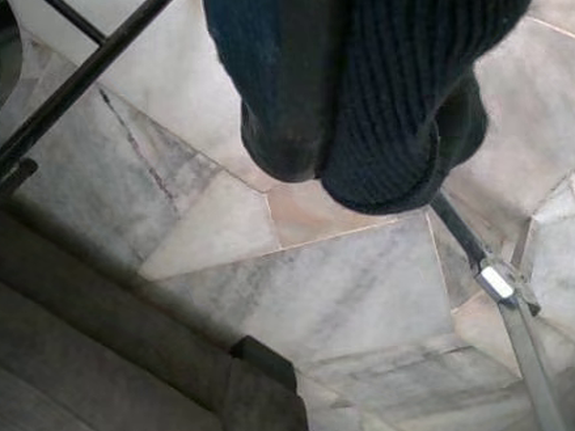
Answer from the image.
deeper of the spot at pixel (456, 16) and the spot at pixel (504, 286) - The spot at pixel (504, 286)
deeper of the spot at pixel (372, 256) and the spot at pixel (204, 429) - The spot at pixel (372, 256)
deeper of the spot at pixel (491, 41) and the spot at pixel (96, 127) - The spot at pixel (96, 127)
